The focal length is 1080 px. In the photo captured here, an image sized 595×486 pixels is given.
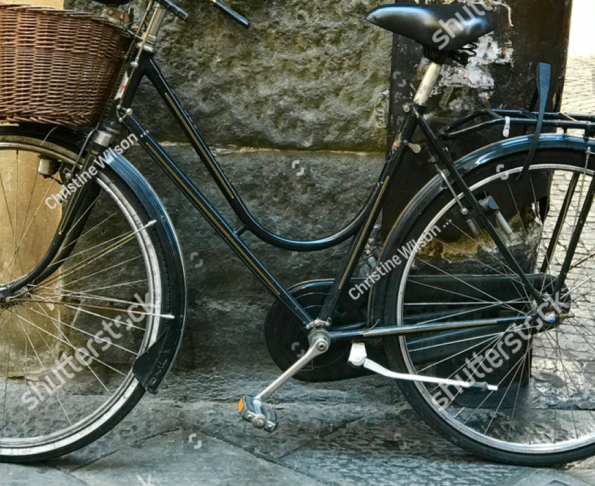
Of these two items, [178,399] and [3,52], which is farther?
[178,399]

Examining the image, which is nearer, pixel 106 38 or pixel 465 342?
pixel 106 38

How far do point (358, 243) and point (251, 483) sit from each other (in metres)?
0.78

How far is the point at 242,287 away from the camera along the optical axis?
3660 mm

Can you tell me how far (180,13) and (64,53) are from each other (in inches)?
13.2

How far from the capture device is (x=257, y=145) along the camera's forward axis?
3.54 metres

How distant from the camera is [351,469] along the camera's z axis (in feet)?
10.9

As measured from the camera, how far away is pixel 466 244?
360 centimetres

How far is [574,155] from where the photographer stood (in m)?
3.15

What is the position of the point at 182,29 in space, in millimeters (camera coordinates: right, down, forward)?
(-367, -684, 3438)

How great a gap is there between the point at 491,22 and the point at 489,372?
3.85ft

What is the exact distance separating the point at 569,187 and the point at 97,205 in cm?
151

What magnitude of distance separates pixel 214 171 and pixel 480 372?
1118 millimetres

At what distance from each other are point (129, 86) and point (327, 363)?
3.42 ft

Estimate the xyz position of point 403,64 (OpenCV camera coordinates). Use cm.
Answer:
(34, -57, 345)

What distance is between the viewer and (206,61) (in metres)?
3.46

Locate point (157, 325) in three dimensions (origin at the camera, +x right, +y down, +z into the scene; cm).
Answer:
(-42, 25, 323)

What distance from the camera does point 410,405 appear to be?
3.54 m

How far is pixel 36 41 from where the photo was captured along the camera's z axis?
2889 millimetres

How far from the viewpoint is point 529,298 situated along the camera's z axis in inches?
130

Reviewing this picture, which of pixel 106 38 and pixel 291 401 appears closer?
pixel 106 38
